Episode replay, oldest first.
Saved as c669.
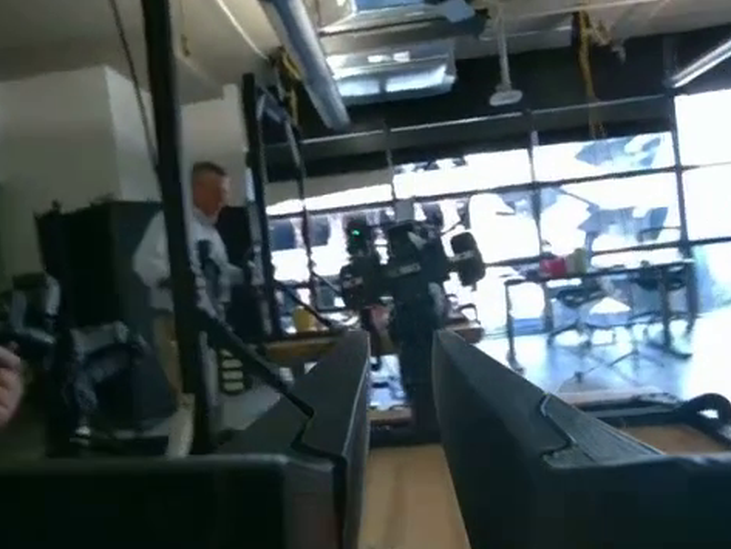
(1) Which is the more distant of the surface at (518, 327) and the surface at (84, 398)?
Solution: the surface at (518, 327)
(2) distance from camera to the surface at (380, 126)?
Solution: 4.47 meters
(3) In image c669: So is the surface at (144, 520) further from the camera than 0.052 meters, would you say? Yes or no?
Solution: no
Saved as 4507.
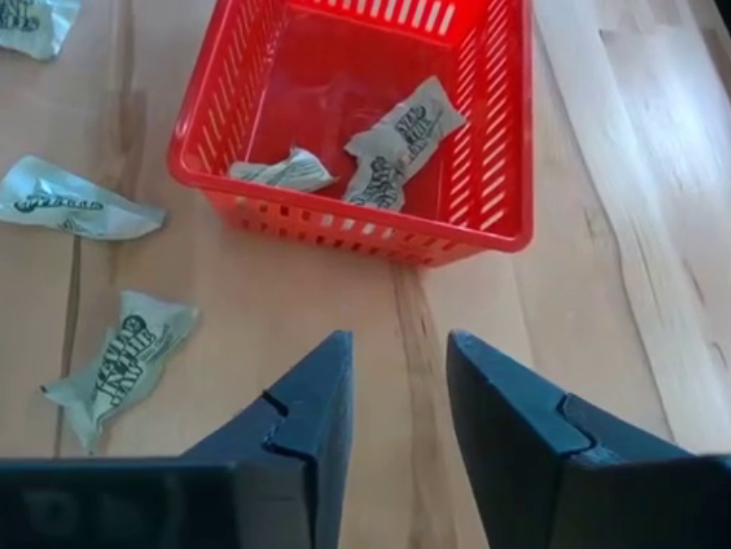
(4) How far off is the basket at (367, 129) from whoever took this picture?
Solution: 0.23 meters
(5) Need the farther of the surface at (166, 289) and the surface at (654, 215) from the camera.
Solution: the surface at (654, 215)
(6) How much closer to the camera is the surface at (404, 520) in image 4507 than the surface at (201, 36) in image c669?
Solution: 3.26 meters
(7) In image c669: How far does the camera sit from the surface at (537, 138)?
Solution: 4.37 meters
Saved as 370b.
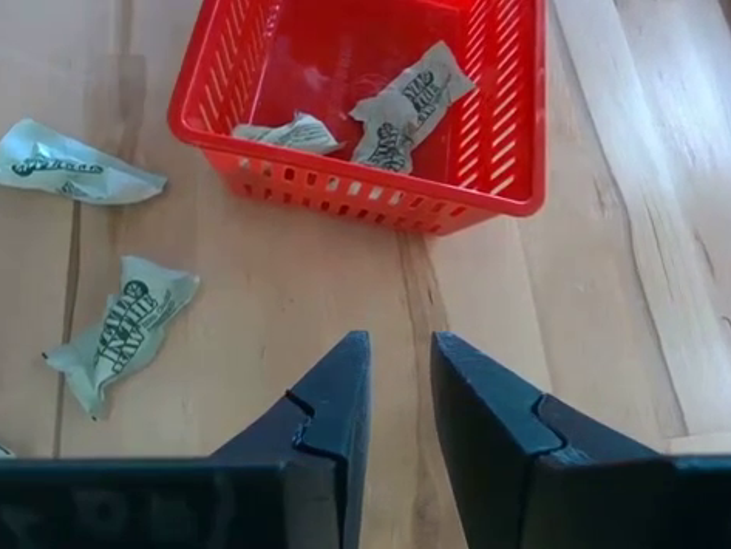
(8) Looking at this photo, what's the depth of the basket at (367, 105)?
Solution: 0.21 meters
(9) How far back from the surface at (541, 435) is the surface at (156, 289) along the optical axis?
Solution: 0.11 meters
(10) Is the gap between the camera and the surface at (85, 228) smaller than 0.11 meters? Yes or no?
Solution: no
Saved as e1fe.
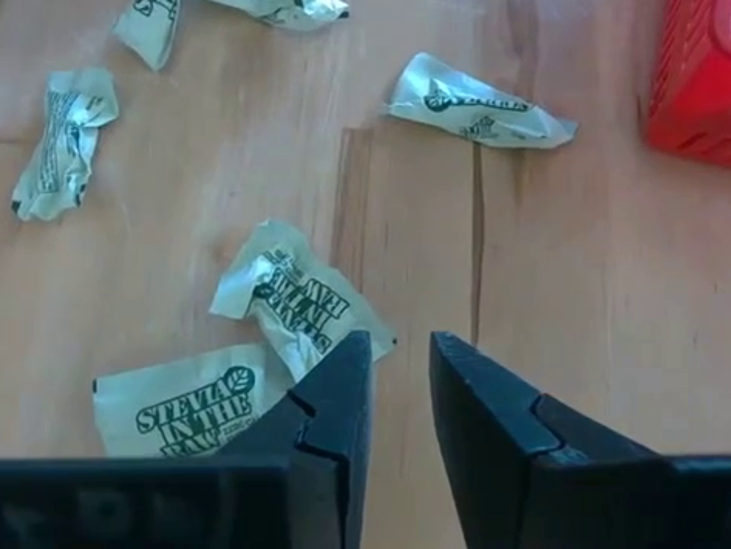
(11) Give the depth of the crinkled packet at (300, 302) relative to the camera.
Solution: 0.15 meters
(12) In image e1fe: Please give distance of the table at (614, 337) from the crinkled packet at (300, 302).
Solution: 0.09 meters
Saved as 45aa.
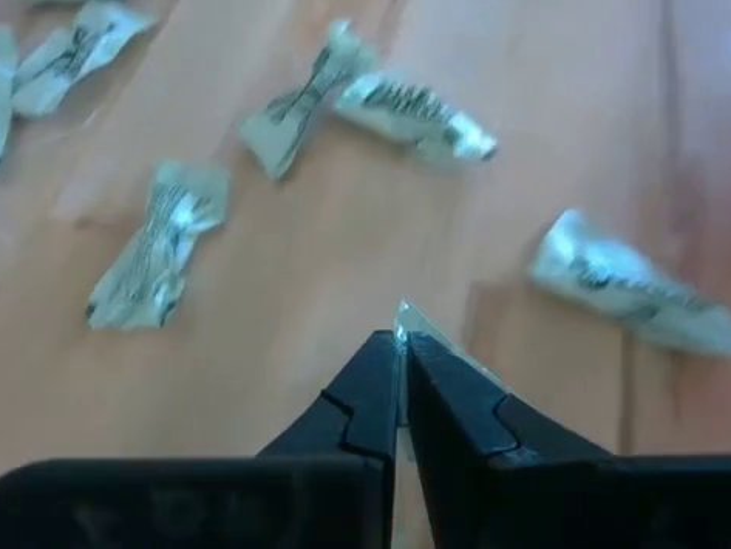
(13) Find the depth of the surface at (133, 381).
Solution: 0.13 meters
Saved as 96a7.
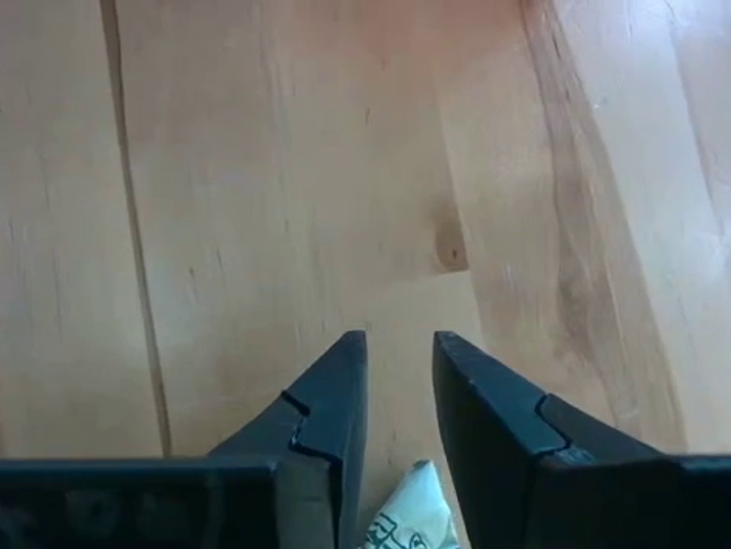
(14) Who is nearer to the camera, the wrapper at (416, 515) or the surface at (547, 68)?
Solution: the wrapper at (416, 515)
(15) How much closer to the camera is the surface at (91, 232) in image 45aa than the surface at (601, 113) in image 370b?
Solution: 0.10 meters
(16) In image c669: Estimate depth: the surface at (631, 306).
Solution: 4.22 meters
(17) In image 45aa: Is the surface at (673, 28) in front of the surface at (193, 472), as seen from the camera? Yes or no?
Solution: no
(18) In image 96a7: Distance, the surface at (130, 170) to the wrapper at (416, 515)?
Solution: 0.11 meters
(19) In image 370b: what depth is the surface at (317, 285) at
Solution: 0.19 meters
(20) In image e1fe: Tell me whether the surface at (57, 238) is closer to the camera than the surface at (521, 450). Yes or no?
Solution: no
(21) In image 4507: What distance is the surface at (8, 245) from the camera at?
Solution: 0.18 meters
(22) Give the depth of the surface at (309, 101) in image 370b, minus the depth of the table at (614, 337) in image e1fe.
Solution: 0.07 meters
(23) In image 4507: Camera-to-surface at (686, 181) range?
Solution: 0.26 meters
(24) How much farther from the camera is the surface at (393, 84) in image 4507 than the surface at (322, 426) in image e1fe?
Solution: 0.18 meters
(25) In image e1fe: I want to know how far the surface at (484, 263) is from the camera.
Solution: 0.15 meters
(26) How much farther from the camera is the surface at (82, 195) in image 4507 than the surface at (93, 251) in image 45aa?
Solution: 0.04 meters
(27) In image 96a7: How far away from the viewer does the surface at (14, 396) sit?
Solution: 0.12 meters
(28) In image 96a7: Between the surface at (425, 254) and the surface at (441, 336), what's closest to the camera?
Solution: the surface at (441, 336)
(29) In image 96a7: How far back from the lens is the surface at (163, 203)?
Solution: 0.13 meters
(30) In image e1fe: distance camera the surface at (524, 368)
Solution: 0.15 meters
